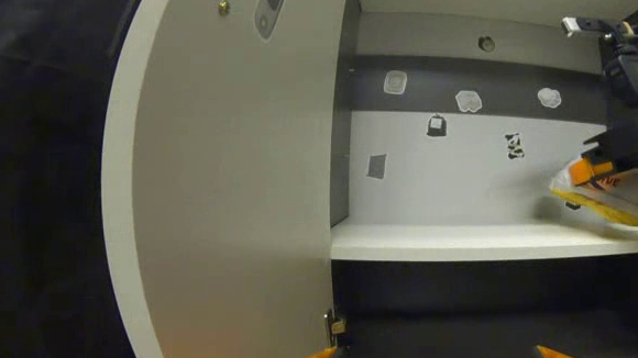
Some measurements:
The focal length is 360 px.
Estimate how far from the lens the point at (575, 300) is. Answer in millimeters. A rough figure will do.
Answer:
495
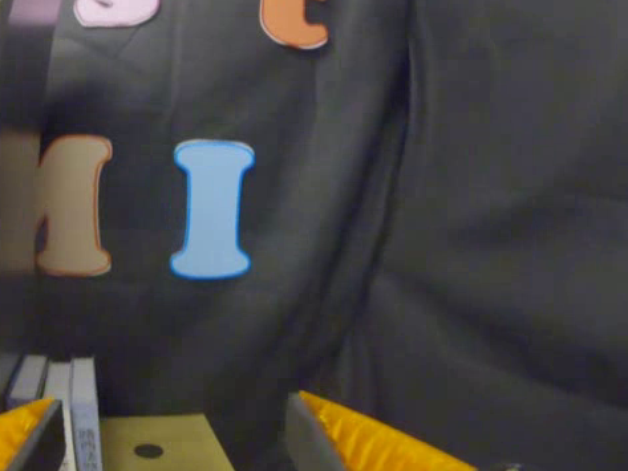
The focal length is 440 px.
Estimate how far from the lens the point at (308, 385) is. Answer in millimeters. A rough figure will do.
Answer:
1053
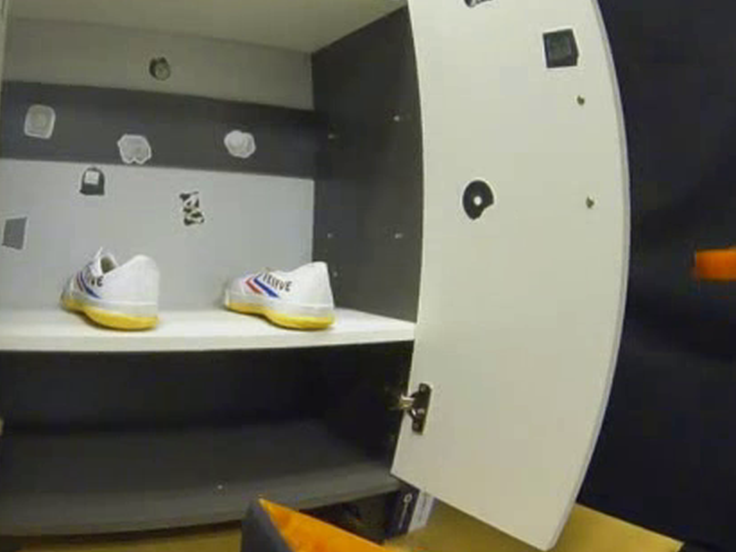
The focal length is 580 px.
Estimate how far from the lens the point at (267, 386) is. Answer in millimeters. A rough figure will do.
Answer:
890
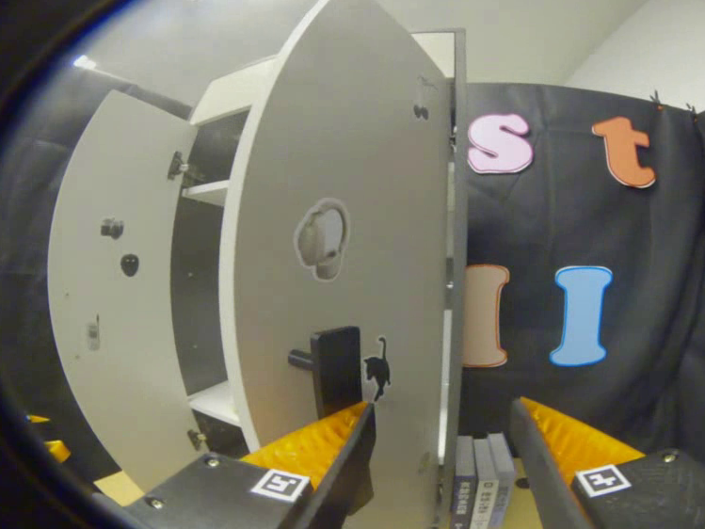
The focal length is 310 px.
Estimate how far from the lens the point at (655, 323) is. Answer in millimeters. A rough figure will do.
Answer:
494
